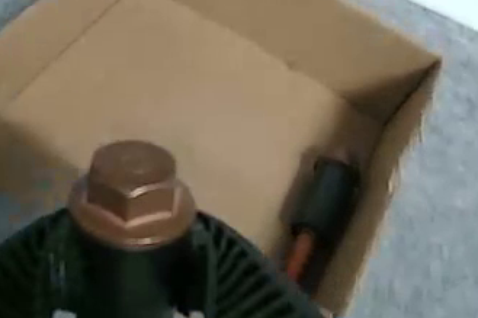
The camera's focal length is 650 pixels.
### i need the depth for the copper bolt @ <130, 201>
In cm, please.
10.4 cm

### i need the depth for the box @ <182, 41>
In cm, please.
33.0 cm

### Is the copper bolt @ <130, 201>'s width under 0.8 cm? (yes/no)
No

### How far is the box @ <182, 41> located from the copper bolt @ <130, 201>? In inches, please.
9.1 in

